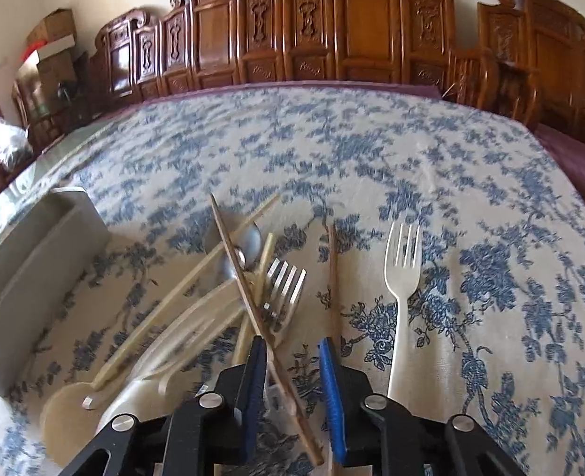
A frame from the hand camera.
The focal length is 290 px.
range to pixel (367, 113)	41.5 cm.
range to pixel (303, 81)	110.9 cm.
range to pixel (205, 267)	19.7 cm.
